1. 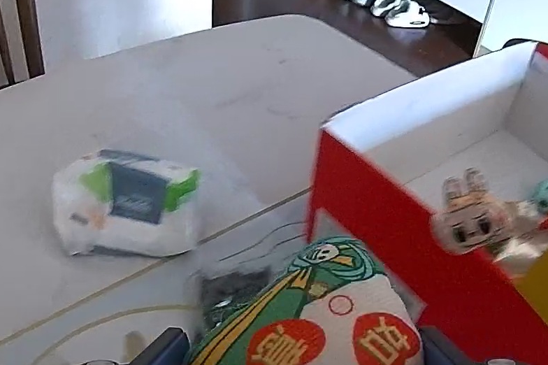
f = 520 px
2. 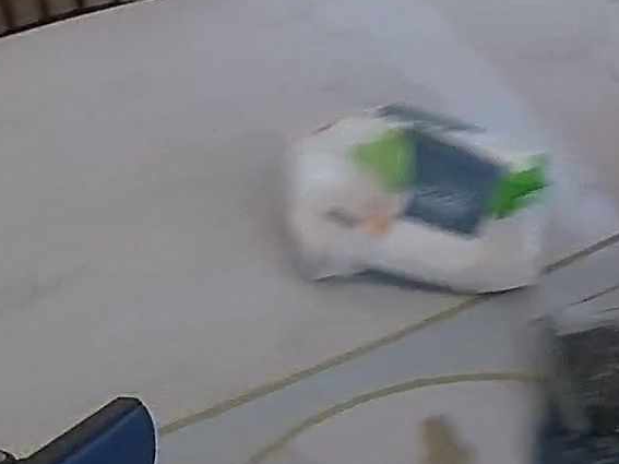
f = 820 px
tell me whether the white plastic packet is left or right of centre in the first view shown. left
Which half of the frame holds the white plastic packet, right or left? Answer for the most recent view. right
